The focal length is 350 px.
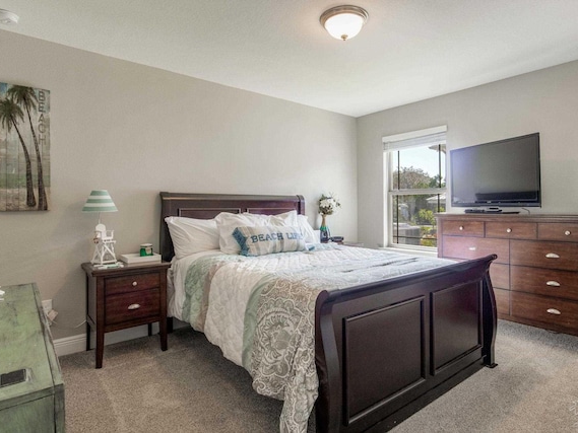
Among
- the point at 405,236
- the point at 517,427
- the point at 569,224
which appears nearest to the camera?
the point at 517,427

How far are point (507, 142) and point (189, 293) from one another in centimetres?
314

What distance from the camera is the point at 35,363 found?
40.6 inches

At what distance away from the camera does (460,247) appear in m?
3.37

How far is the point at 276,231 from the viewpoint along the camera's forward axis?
3153 mm

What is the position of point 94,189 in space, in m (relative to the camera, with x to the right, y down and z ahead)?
(-1.63, -0.23, 3.00)

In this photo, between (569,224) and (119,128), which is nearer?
(569,224)

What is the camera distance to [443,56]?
2.96 m

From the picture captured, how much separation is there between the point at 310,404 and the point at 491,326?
1599 millimetres

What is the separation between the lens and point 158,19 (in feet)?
8.02

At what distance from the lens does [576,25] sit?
2431 mm

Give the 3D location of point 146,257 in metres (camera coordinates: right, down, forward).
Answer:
(-1.16, 0.33, 2.91)

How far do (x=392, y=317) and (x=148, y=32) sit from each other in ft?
8.52

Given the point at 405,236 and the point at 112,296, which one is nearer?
the point at 112,296

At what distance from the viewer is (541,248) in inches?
109

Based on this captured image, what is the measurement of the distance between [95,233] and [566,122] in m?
4.23

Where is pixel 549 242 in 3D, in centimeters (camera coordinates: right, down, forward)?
(209, 21, 274)

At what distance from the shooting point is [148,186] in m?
3.28

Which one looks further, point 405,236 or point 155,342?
point 405,236

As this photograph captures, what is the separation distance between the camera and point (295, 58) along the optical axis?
304cm

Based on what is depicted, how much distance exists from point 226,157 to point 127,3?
1693 mm

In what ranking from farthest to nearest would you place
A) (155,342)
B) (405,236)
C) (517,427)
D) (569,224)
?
(405,236) > (155,342) > (569,224) > (517,427)

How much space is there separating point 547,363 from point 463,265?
1118mm
